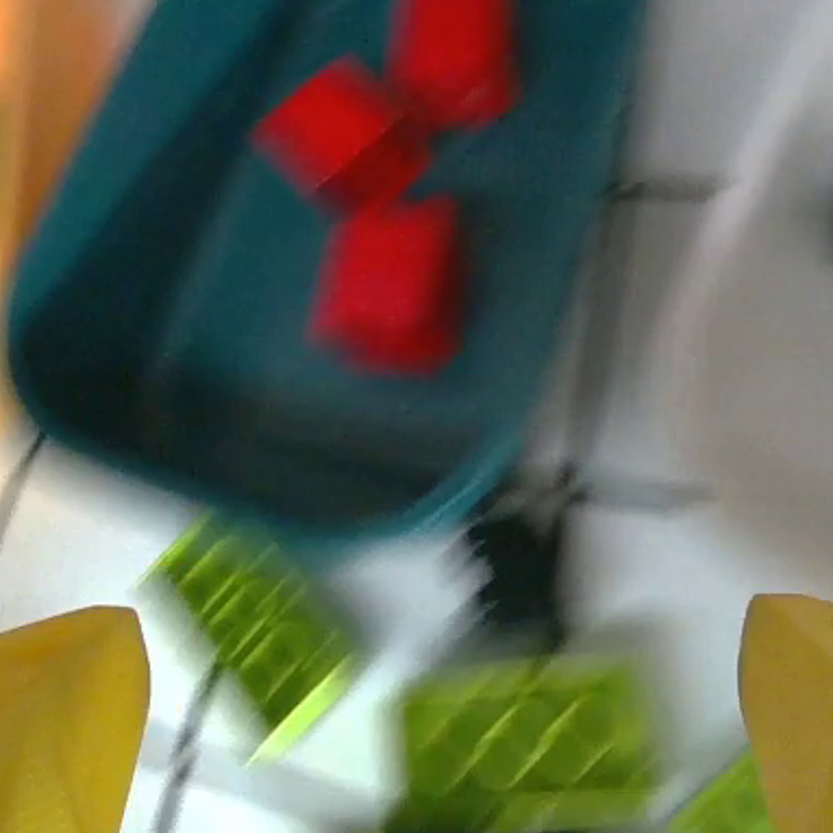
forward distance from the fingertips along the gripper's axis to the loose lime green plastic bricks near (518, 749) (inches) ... 3
